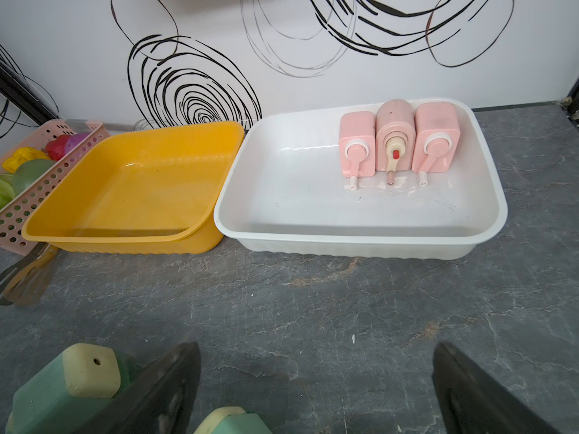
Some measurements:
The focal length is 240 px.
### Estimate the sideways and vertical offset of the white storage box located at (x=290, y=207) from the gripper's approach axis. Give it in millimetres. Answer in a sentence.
To center the white storage box located at (x=290, y=207) on the tool axis, the gripper moves 45 mm left and 79 mm down.

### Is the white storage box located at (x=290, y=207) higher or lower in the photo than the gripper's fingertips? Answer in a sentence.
The white storage box located at (x=290, y=207) is higher in the photo.

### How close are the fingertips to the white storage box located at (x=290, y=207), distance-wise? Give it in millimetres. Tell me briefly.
approx 316 mm

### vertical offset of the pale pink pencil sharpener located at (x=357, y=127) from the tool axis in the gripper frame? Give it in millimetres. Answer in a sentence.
Move 37 mm up.

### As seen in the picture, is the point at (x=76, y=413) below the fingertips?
Yes.

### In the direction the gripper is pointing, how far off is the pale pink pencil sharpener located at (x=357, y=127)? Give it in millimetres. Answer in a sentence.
The pale pink pencil sharpener located at (x=357, y=127) is 315 mm ahead.

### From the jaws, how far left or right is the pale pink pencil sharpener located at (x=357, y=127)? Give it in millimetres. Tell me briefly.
Around 60 mm right.

